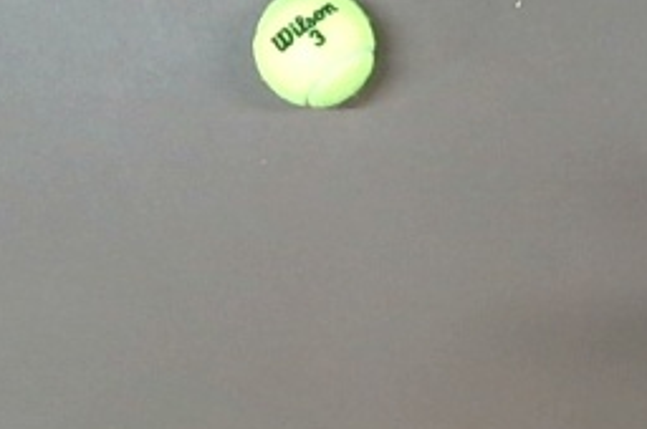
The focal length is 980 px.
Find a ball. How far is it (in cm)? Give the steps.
Position in the image: (314, 36)
Opposite edges: (253, 46), (375, 46)
Apparent span = 375 - 253 = 122 px
Physical span ~ 6.8 cm
Depth = focal length * physical span / apparent span = 980 * 6.8 / 122 = 54.6 cm
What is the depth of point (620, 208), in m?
0.612
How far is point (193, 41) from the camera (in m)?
0.598
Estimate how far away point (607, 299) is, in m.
0.623
